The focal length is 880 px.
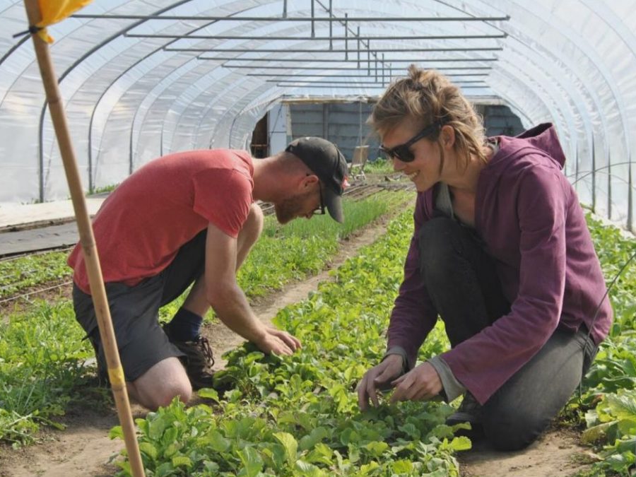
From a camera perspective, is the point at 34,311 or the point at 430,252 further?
the point at 34,311

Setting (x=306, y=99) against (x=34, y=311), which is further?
(x=306, y=99)

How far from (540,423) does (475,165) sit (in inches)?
33.6

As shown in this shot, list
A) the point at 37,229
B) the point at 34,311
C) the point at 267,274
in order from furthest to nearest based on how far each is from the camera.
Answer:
the point at 37,229, the point at 267,274, the point at 34,311

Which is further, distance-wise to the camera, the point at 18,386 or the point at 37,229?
the point at 37,229

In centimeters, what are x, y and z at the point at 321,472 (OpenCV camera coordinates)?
(1, 57, 213)

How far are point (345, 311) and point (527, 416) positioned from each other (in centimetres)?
184

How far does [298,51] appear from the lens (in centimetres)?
1541

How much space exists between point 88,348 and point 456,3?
394 inches

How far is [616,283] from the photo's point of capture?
204 inches

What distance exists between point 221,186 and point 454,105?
40.7 inches

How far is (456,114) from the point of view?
2.70 metres

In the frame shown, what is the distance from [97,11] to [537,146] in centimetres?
958

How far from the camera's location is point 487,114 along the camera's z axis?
29.5m

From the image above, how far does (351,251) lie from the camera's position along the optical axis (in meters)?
9.33

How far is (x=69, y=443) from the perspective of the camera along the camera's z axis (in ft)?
10.2

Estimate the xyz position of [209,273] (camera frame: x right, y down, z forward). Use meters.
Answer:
(-0.41, 0.13, 3.35)

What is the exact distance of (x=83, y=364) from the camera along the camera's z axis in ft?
12.4

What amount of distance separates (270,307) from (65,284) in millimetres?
1853

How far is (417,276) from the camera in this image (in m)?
3.11

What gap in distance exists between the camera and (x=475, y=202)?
289 cm

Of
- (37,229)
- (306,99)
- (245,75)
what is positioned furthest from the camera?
(306,99)

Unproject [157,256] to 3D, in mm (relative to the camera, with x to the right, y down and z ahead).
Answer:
(-646, 71, 3543)
